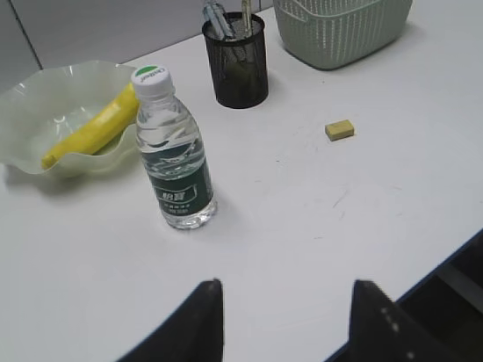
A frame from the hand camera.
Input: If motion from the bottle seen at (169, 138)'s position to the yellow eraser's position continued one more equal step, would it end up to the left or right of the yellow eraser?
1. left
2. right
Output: 2
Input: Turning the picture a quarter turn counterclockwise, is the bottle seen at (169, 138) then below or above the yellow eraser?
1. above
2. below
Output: 2
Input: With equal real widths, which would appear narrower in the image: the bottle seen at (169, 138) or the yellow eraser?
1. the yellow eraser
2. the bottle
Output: 1
